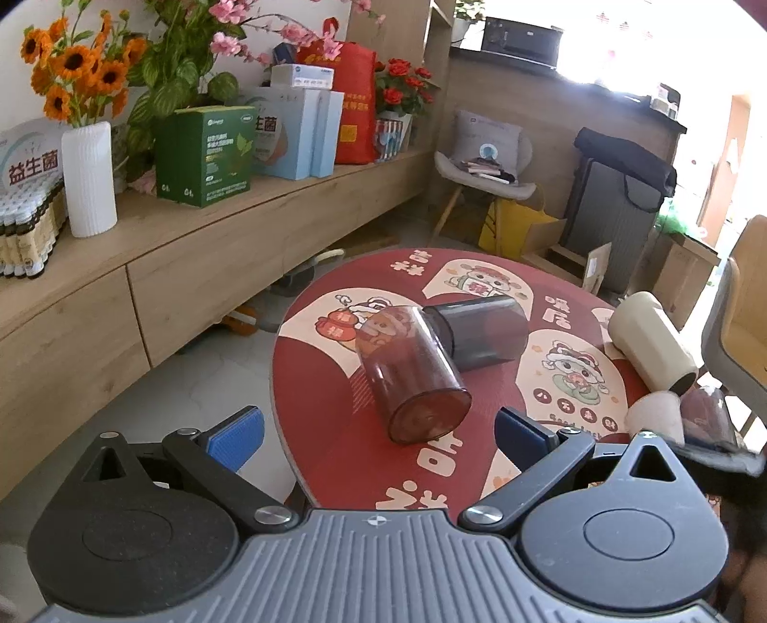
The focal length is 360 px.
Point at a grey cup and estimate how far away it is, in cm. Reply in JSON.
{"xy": [480, 331], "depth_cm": 30.8}
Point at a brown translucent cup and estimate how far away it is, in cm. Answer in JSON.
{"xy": [412, 374], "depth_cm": 24.0}
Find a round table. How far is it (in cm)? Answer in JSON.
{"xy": [336, 460], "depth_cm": 23.8}
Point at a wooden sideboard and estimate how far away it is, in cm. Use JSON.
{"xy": [144, 269], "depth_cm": 47.8}
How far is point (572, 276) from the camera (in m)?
1.333
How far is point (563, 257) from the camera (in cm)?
152.2
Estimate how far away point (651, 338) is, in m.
0.348
